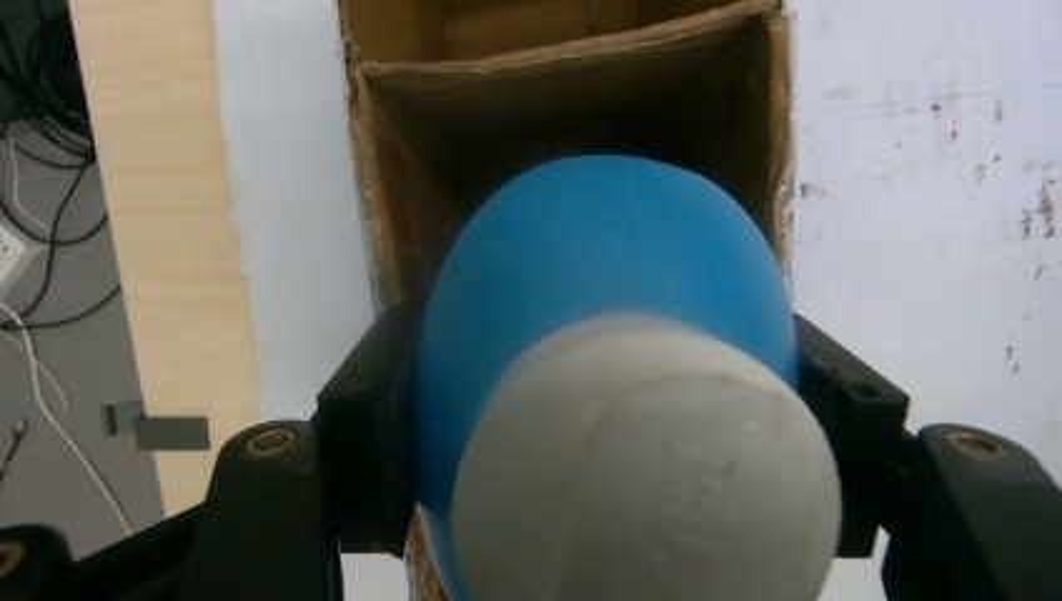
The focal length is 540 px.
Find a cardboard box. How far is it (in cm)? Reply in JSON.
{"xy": [502, 83], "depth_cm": 13.5}
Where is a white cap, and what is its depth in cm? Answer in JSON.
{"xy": [647, 487], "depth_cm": 5.3}
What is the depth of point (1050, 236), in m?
0.280
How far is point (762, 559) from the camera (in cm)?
5.4
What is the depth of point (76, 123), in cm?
81.7
